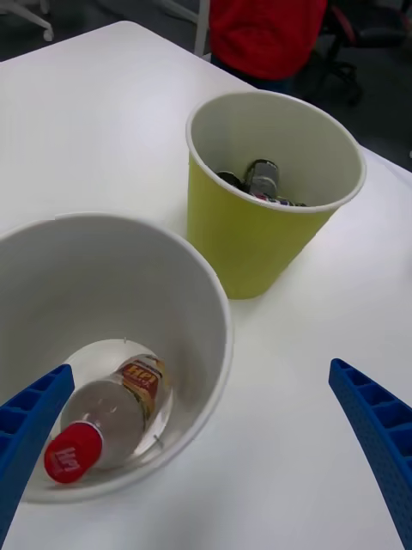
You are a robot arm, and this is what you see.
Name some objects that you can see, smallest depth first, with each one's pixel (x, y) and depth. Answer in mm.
- white bucket: [71, 286]; 335 mm
- yellow bucket: [248, 241]; 380 mm
- black can: [262, 176]; 463 mm
- black can: [229, 177]; 486 mm
- black office chair: [353, 23]; 1717 mm

